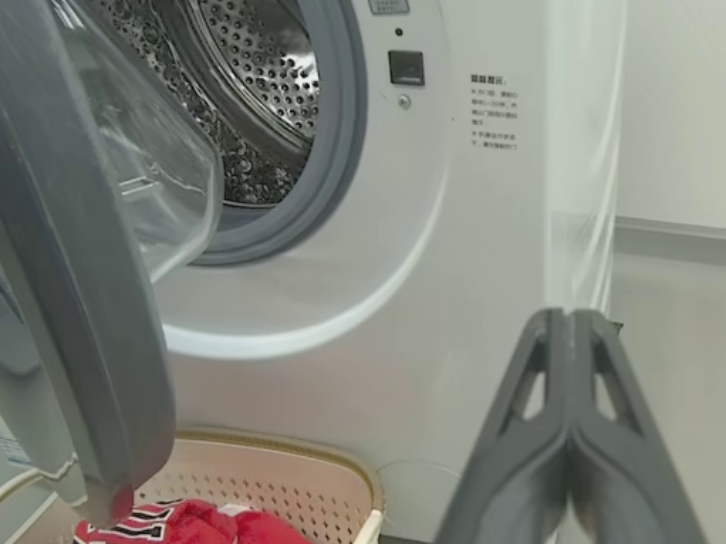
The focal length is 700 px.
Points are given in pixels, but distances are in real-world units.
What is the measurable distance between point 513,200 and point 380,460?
267 millimetres

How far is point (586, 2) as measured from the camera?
0.470 m

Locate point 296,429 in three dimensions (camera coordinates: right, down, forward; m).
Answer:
(-0.054, 0.132, 0.603)

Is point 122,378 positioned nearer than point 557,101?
Yes

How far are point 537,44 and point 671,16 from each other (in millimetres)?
639

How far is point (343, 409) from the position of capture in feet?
1.889

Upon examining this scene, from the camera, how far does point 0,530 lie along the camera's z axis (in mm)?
586

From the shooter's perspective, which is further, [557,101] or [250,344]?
[250,344]

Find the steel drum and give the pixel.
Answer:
(229, 24)

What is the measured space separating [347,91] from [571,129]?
0.151 meters

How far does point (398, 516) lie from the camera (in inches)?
24.25

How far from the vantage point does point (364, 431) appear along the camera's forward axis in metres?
0.579

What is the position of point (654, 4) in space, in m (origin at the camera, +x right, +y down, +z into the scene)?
(0.389, -0.368, 0.906)

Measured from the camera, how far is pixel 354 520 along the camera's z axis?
58.5 centimetres

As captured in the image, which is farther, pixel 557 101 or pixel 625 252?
pixel 625 252

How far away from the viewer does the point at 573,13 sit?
42.5 cm

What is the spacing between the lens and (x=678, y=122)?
3.128 ft

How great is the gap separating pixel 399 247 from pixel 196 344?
200 mm
